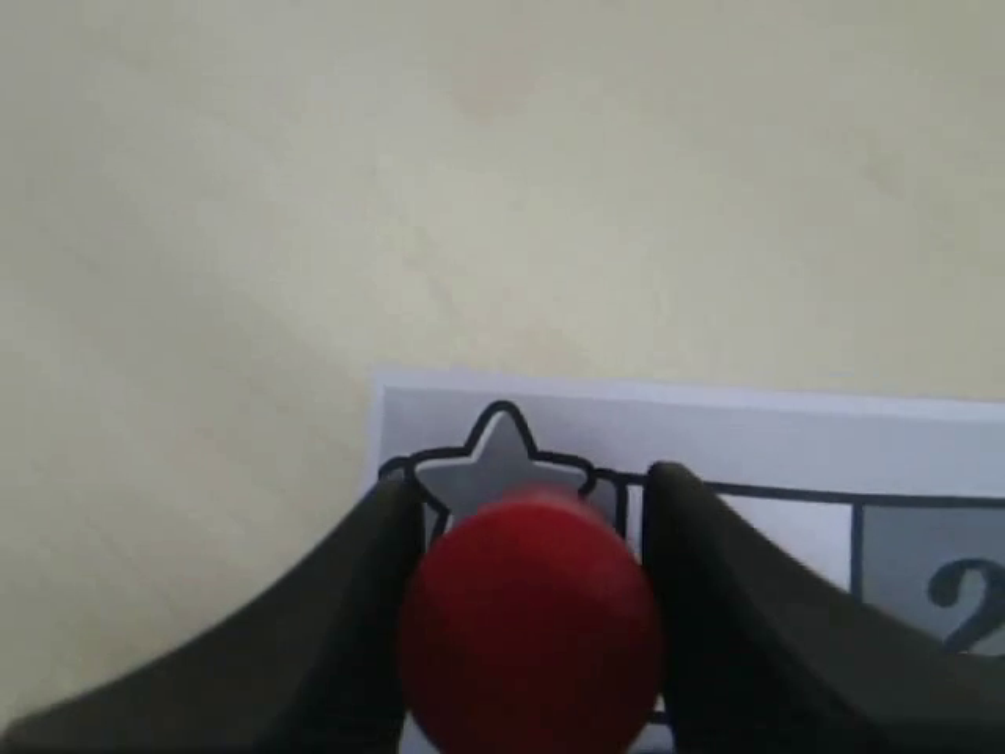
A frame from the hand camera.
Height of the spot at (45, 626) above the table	0 cm
